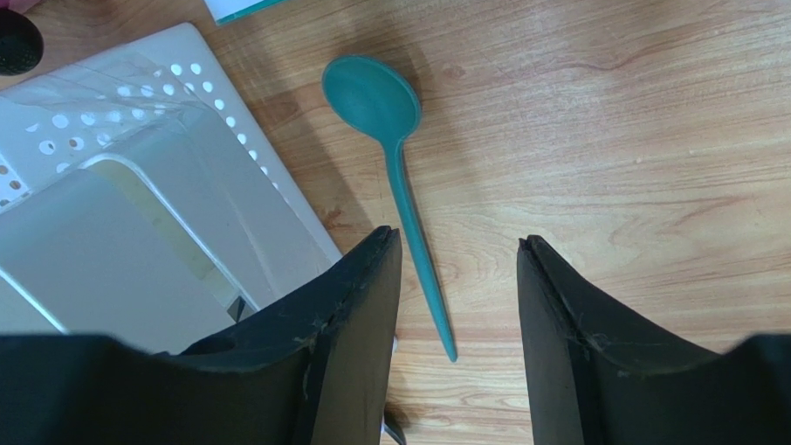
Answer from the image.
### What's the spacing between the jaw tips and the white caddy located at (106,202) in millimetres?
106 mm

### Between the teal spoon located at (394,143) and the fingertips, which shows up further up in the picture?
the teal spoon located at (394,143)

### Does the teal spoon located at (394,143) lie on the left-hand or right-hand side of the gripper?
left

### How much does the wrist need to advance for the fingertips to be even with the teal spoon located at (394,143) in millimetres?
84 mm

